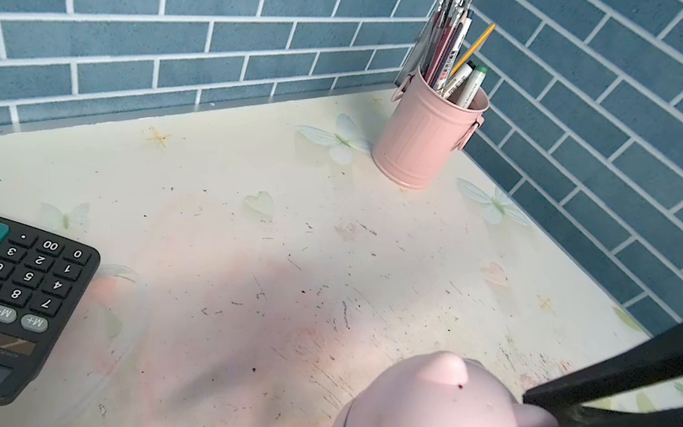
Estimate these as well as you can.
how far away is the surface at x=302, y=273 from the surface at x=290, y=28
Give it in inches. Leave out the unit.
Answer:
12.6
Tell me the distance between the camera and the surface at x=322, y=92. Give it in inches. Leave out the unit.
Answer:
26.7
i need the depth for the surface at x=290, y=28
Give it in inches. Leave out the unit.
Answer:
21.7
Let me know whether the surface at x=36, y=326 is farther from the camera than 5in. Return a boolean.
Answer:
True
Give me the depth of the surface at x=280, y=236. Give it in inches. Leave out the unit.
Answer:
16.5
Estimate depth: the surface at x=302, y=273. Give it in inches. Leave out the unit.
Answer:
15.7
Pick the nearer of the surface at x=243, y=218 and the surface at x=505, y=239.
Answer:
surface at x=243, y=218
